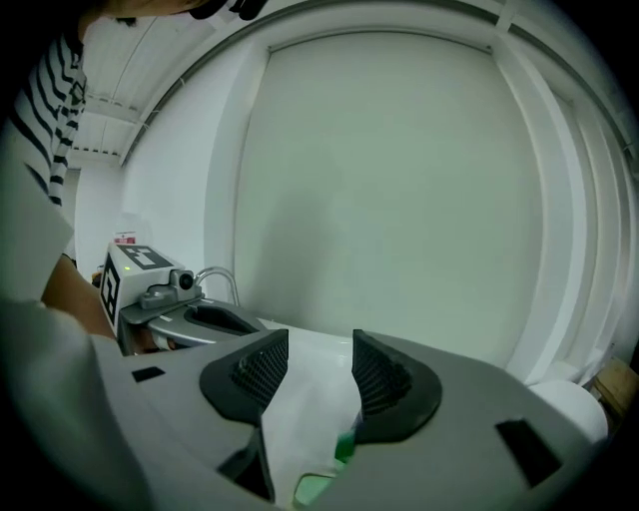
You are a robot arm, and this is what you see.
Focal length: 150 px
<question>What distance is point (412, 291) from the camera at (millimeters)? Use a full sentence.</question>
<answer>Point (412, 291) is at a depth of 497 mm.</answer>
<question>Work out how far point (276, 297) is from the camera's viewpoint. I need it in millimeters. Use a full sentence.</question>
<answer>From the viewpoint of this photo, point (276, 297) is 655 mm away.</answer>
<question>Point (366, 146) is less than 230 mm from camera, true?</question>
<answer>no</answer>
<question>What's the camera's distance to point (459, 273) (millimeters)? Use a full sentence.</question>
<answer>Relative to the camera, point (459, 273) sits at a depth of 439 mm.</answer>
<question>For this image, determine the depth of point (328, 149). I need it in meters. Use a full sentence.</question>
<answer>Seen from the camera, point (328, 149) lies at a depth of 0.520 m.</answer>
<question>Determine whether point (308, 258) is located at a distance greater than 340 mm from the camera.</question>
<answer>yes</answer>
